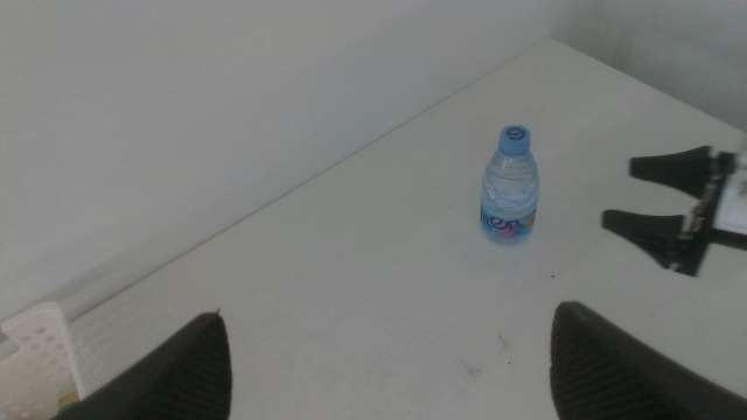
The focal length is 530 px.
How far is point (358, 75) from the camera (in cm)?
71.5
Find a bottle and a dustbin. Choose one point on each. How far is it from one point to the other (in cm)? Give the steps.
Bottle: at (511, 186), depth ≈ 56.5 cm
Dustbin: at (42, 343), depth ≈ 54.2 cm
Difference across the image ≈ 51.3 cm
Depth difference = 56.5 − 54.2 = 2.3 cm
Distance = √(difference across the image² + depth difference²) = √(51.3² + 2.3²) = 51.4 cm
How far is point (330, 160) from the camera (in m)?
0.78
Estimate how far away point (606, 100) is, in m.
0.79
